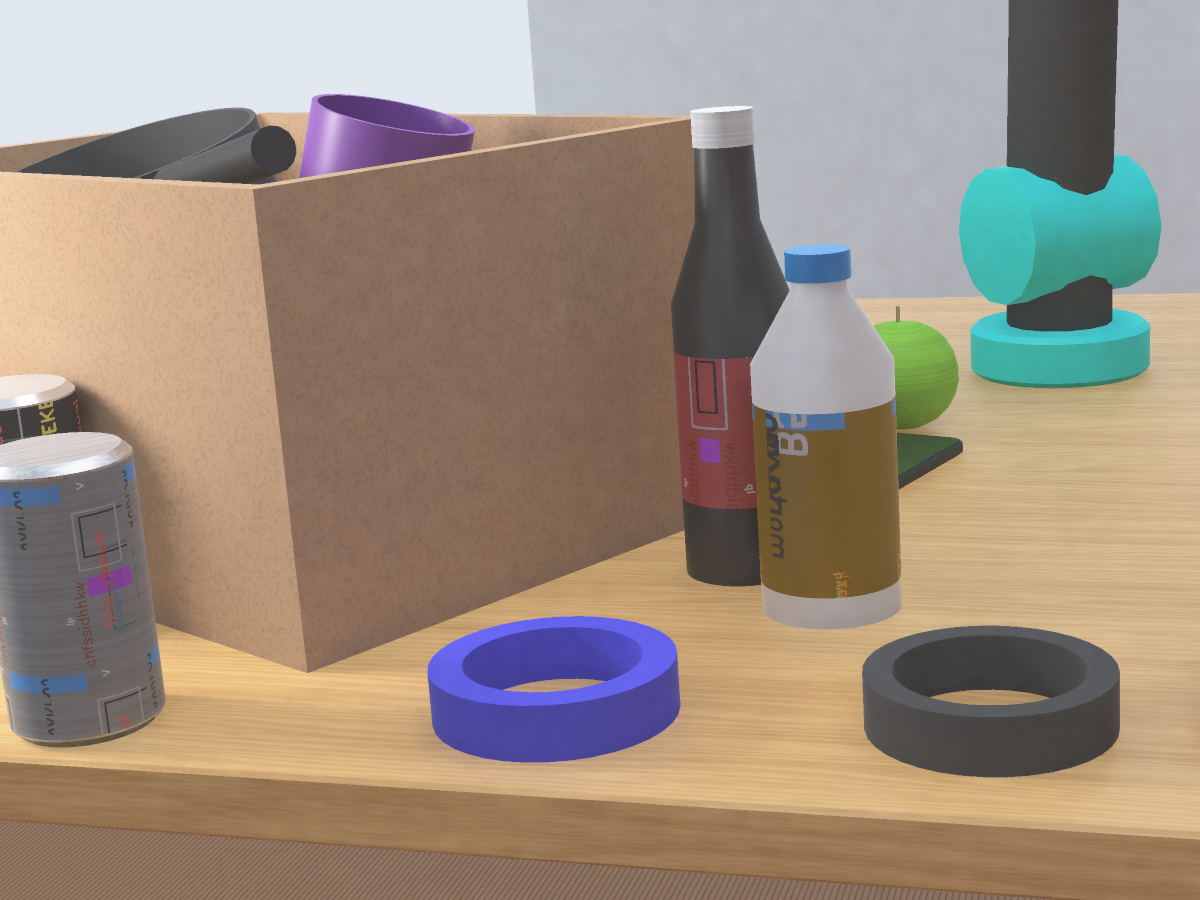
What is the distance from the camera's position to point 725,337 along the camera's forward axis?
3.027 ft

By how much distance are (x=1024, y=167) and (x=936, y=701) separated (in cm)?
66.8

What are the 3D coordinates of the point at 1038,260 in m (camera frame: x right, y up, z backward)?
(0.294, 0.127, -1.291)

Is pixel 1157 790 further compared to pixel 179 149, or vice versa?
pixel 179 149

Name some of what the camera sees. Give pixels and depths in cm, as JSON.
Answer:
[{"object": "bottle", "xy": [722, 348], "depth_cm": 92.4}]

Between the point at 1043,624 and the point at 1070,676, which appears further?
the point at 1043,624

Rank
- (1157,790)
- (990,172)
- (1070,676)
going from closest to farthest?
(1157,790), (1070,676), (990,172)

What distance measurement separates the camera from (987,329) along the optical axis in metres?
1.35

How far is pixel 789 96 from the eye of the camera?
18.495 feet

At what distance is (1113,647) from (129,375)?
47.4 cm

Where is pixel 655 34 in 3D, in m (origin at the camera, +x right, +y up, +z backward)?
(0.174, 1.300, -6.033)

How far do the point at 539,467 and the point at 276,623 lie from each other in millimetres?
160

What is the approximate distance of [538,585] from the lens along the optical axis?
0.98 m

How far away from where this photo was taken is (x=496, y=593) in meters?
0.96

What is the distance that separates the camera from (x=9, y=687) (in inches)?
31.90

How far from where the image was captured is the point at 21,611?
0.79 metres

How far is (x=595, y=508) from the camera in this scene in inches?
39.36

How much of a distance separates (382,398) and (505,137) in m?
0.29
